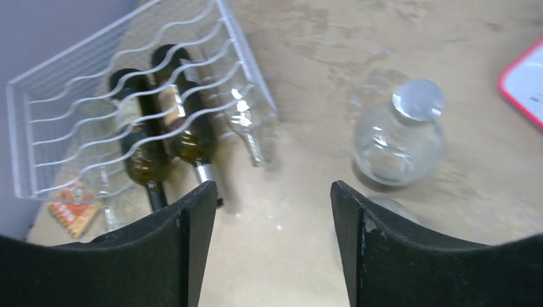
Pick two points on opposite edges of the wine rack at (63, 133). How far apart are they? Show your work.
True size: about 38.1 cm
Edges: (12, 154), (247, 44)
Size in pixels = sqrt((247 - 12)^2 + (154 - 44)^2) = 259 px
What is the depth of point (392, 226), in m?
0.086
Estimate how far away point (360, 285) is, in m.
0.100
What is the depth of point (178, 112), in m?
0.429
